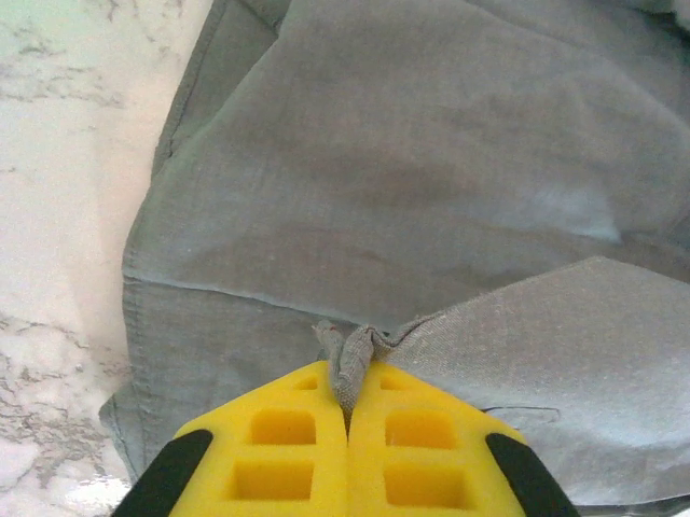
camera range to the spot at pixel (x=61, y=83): 21 cm
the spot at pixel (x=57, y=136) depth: 20 cm
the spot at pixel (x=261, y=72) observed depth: 23 cm
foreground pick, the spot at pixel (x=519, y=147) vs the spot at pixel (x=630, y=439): the spot at pixel (x=630, y=439)
